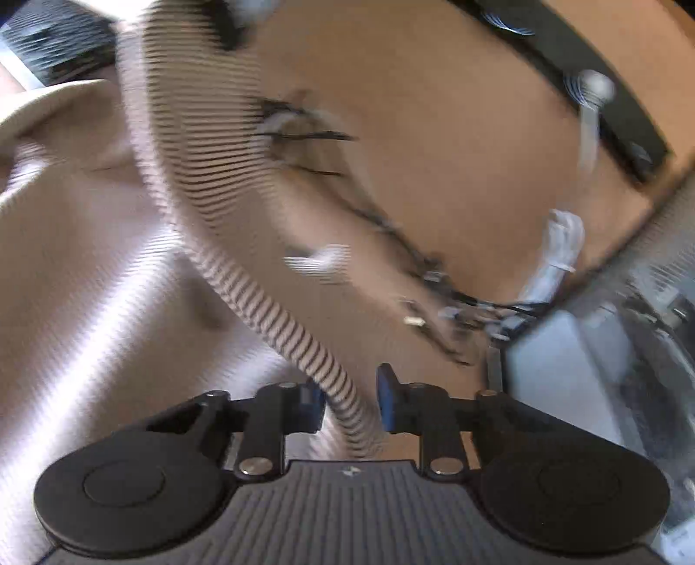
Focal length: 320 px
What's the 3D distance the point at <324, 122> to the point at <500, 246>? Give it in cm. about 24.1 cm
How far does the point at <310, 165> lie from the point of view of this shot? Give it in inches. about 13.7 in
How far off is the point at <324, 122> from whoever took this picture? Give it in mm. about 309 mm
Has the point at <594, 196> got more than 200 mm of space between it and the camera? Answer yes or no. yes
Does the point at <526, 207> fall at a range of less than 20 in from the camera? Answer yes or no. yes
